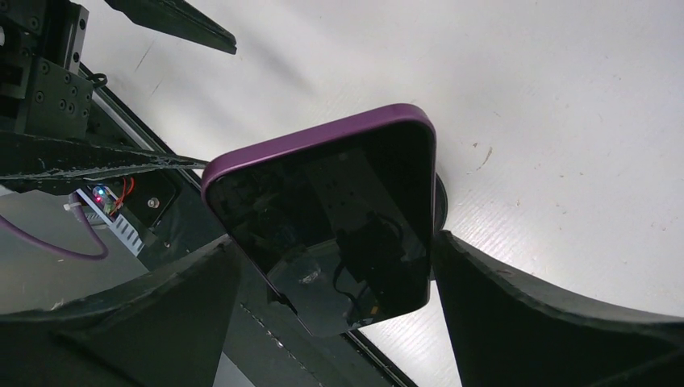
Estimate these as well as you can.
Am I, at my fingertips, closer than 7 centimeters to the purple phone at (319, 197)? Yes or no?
Yes.
